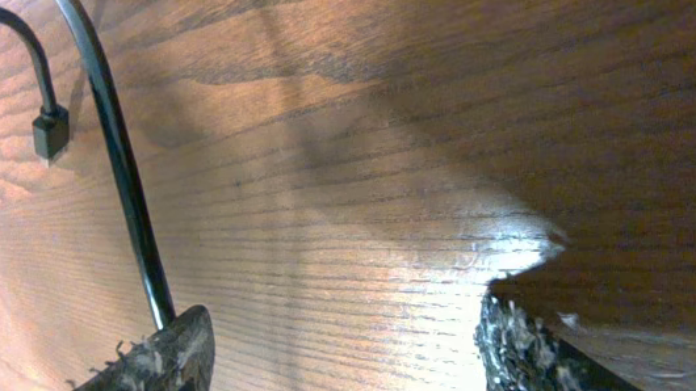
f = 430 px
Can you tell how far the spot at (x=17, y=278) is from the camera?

It's about 13.7 inches away.

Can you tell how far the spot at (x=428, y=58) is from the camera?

It's about 3.4 inches away.

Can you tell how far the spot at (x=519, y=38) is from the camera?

It's about 2.9 inches away.

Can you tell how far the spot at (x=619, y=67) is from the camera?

It's about 2.7 inches away.

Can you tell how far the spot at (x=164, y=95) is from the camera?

It's about 5.7 inches away.

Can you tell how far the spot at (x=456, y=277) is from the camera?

It's about 3.8 inches away.

